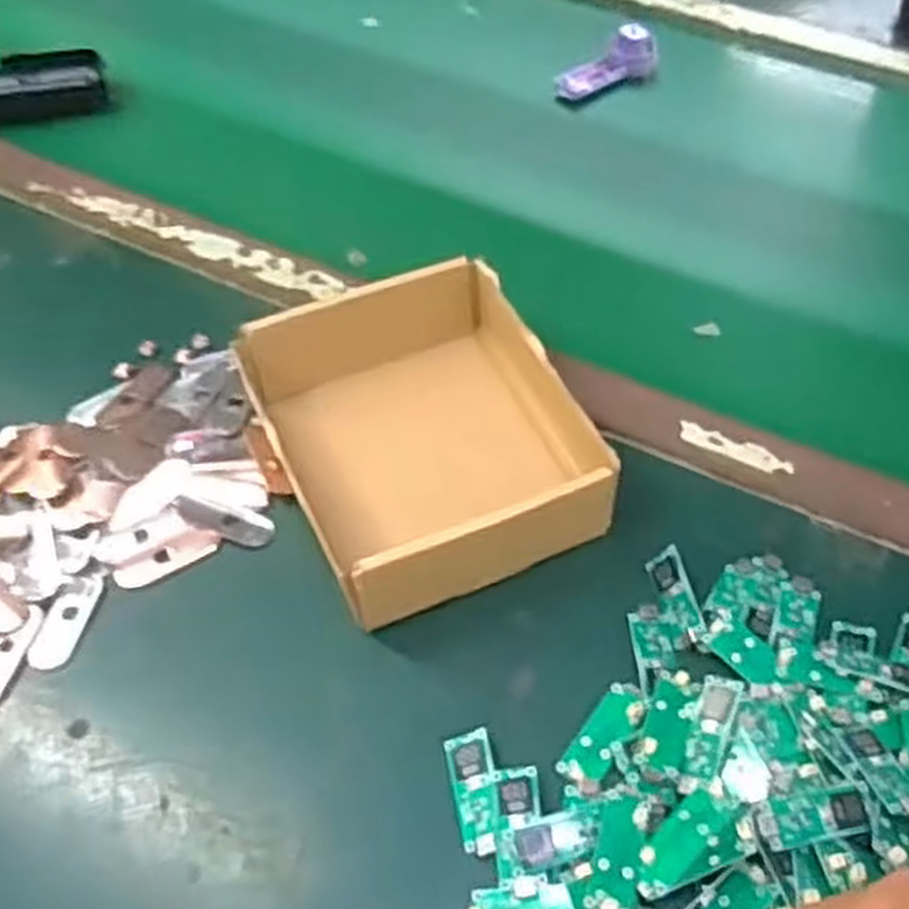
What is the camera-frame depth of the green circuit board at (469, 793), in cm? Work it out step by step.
Edges: (464, 732), (487, 856)
Real span parallel to the image plane ≈ 5.3 cm
Apparent span = √((487 - 464)² + (856 - 732)²) = 126 px
Focal length ≈ 990 px
Distance = focal length · real span / apparent span = 990 · 5.3 / 126 = 41.6 cm
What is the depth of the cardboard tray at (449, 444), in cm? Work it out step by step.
Edges: (367, 284), (501, 583)
Real span parallel to the image plane ≈ 16.7 cm
Apparent span = √((501 - 367)² + (583 - 284)²) = 328 px
Distance = focal length · real span / apparent span = 990 · 16.7 / 328 = 50.4 cm
